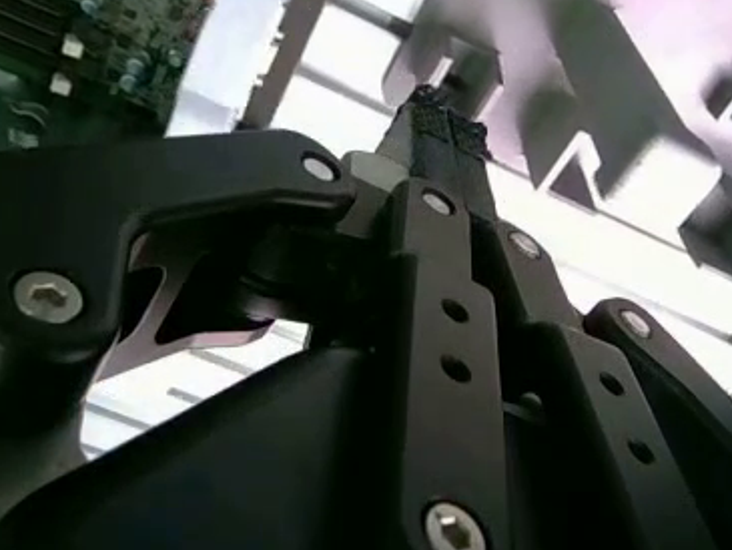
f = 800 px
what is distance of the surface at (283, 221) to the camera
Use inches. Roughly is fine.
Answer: It's roughly 4 inches from the lens.
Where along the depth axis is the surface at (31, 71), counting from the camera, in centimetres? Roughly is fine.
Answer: It's about 36 centimetres away.
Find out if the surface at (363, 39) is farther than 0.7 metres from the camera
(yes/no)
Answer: no
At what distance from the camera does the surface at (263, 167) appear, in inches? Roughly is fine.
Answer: The camera is 4 inches from the surface at (263, 167).
